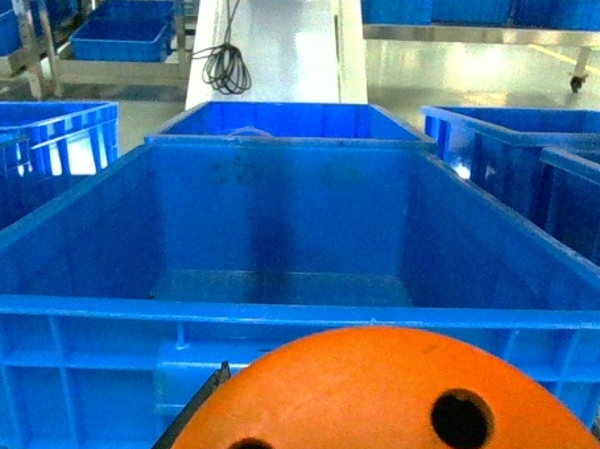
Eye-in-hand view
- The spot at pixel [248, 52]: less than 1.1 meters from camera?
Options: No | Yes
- No
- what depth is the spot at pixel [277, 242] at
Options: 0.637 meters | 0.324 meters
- 0.637 meters
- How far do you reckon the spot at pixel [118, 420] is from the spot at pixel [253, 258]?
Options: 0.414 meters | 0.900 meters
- 0.414 meters
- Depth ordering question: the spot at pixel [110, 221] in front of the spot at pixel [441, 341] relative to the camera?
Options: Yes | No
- No
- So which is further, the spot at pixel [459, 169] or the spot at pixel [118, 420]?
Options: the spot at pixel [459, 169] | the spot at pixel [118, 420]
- the spot at pixel [459, 169]
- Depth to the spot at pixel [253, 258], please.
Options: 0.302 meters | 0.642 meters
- 0.642 meters
